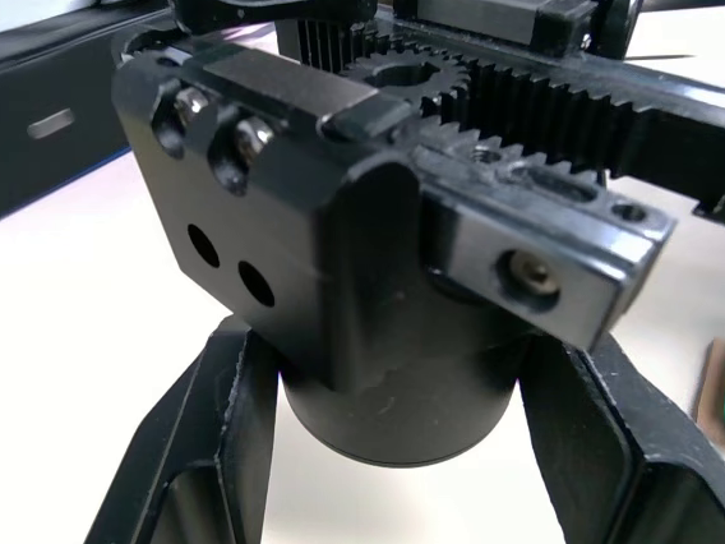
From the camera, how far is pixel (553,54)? 66 millimeters
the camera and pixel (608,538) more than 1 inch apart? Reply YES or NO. YES
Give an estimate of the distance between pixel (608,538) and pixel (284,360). 52 millimeters
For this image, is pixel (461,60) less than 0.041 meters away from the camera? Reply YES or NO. NO
